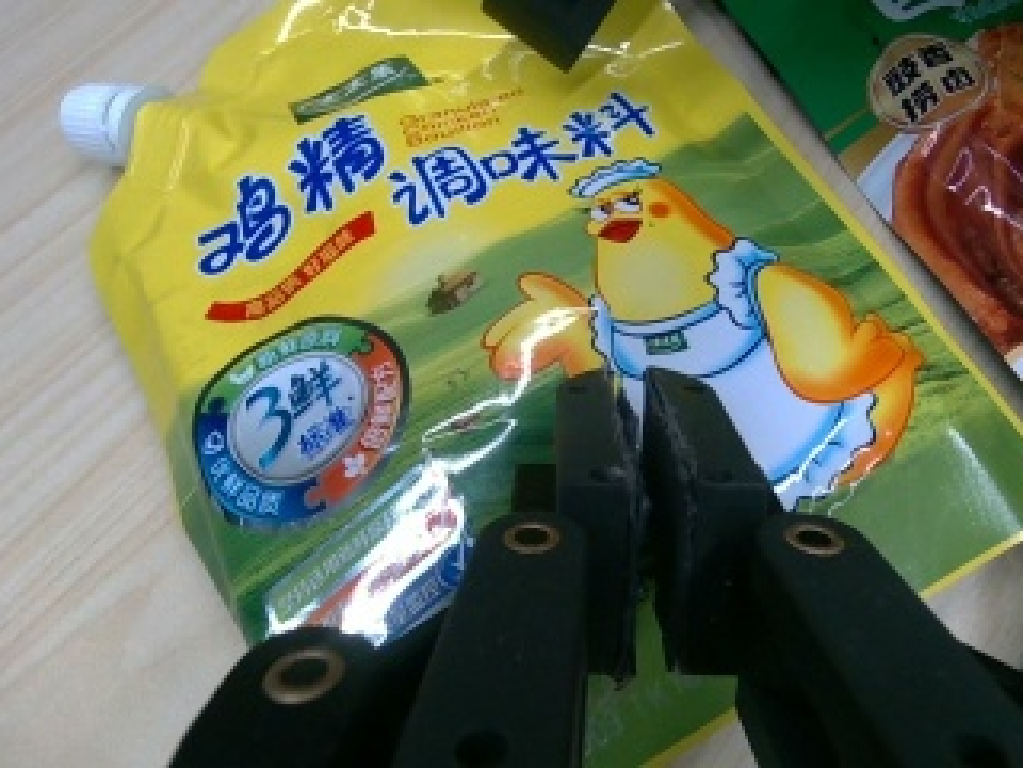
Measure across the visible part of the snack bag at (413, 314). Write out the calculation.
Real span ≈ 16.0 cm
Opposite edges: (127, 343), (890, 267)
Span in pixels = √((890 − 127)² + (343 − 267)²) = 767 px
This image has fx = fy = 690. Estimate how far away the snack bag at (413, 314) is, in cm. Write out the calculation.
Distance from the camera = focal length × real span ÷ span in pixels = 690 × 16.0 ÷ 767 = 14.4 cm
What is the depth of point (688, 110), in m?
0.153
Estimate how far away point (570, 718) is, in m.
0.048
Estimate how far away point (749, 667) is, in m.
0.074
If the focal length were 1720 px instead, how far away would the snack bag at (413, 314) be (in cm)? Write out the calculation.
Distance from the camera = focal length × real span ÷ span in pixels = 1720 × 16.0 ÷ 767 = 35.9 cm
